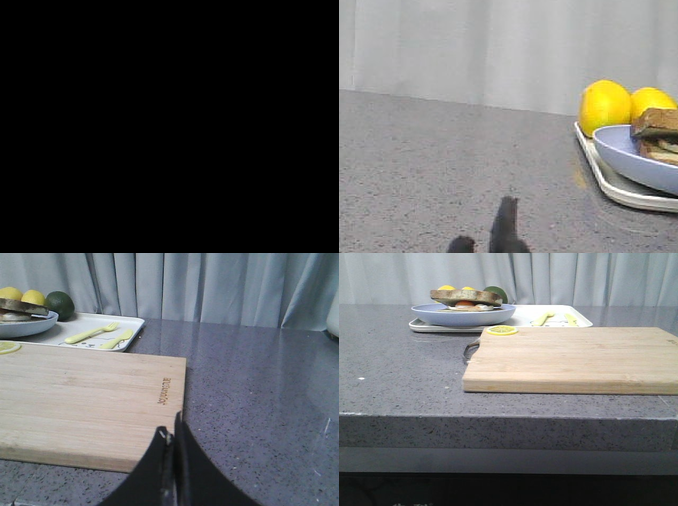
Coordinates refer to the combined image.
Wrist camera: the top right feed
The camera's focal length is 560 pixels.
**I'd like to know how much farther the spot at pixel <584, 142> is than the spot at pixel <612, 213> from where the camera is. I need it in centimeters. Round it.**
16 centimeters

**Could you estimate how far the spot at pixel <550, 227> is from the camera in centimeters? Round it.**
42 centimeters

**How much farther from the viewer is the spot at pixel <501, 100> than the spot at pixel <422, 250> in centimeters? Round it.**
45 centimeters

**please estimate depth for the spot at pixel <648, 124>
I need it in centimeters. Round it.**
52 centimeters

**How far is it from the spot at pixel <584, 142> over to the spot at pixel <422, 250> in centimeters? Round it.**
30 centimeters

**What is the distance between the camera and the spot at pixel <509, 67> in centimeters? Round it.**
80 centimeters

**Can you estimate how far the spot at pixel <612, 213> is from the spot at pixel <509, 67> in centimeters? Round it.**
38 centimeters

